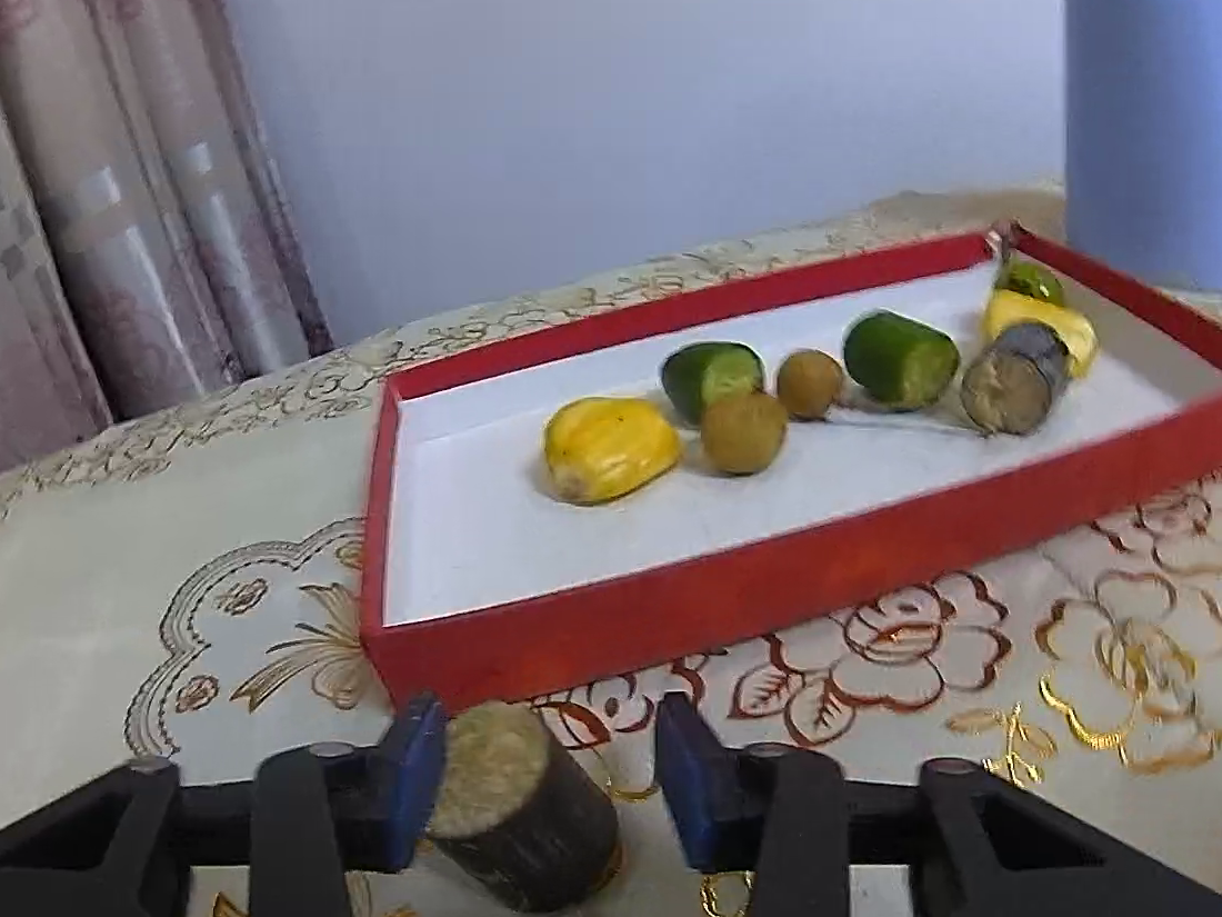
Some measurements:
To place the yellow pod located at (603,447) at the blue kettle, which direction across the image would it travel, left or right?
right
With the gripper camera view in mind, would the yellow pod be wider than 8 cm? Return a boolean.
false
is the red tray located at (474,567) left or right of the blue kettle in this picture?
left
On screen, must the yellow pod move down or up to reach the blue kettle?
up
